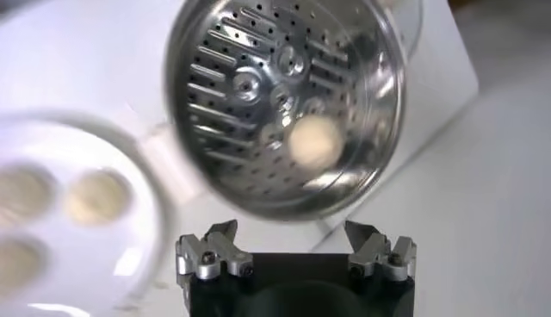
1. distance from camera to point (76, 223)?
The z-distance from the camera to point (76, 223) is 17.0 inches.
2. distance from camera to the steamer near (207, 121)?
The z-distance from the camera to the steamer near (207, 121) is 14.3 inches.
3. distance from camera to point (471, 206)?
The z-distance from the camera to point (471, 206) is 17.3 inches.
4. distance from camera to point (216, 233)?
The z-distance from the camera to point (216, 233) is 6.9 inches.
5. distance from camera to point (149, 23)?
The z-distance from the camera to point (149, 23) is 18.1 inches.
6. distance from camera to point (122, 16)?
The z-distance from the camera to point (122, 16) is 17.6 inches.
